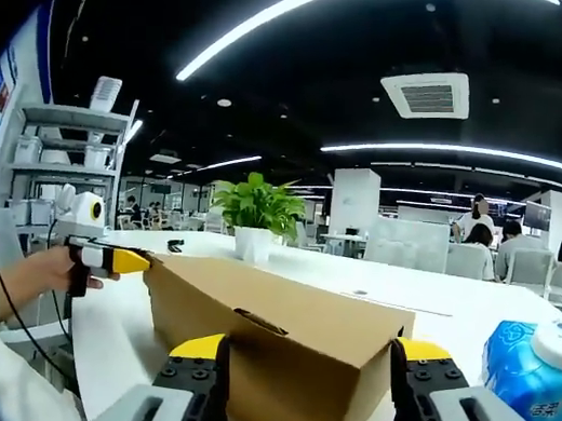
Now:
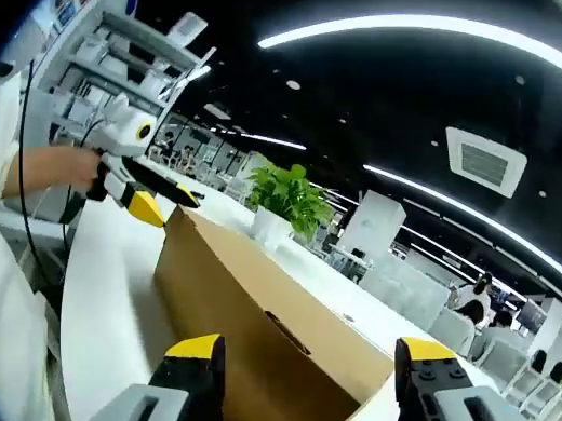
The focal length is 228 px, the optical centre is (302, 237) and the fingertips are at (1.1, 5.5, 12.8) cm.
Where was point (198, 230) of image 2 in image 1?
[171, 269]
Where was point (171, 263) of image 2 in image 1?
[164, 312]
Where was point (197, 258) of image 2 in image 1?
[184, 297]
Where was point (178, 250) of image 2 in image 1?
[164, 296]
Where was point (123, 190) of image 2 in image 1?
[102, 256]
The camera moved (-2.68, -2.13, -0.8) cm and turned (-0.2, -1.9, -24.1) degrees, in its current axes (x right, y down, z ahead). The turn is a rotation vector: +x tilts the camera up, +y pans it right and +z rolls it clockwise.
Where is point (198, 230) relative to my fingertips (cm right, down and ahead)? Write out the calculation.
Same point in image 1: (171, 269)
Lens distortion: too large to triangulate
Depth by eye ≈ 22.2 cm
Right of the camera ≈ -11.0 cm
Down from the camera ≈ -0.7 cm
From the fingertips = (right, down, depth) - fingertips = (-11.0, -0.7, 22.2) - (1.1, 5.5, 12.8) = (-12.1, -6.2, 9.4) cm
If I closed now, would that point be between the fingertips? no
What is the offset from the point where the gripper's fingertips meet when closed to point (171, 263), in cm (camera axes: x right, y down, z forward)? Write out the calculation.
Same point in image 1: (164, 312)
Lens distortion: too large to triangulate
Depth by eye ≈ 24.3 cm
Right of the camera ≈ -16.1 cm
Down from the camera ≈ 3.3 cm
From the fingertips = (right, down, depth) - fingertips = (-16.1, 3.3, 24.3) - (1.1, 5.5, 12.8) = (-17.2, -2.2, 11.5) cm
If I closed now, would that point be between the fingertips? no
